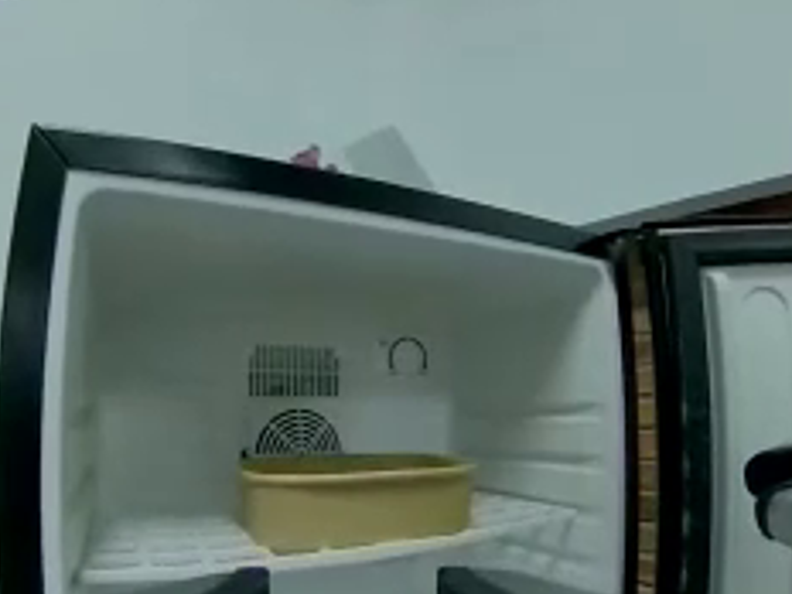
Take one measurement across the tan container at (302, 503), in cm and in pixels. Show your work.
Real size ≈ 14.7 cm
Edges: (243, 506), (468, 498)
Size in pixels = √((468 − 243)² + (506 − 498)²) = 225 px
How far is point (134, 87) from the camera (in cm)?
71.0
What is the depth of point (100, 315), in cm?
38.7
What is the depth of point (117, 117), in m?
0.688
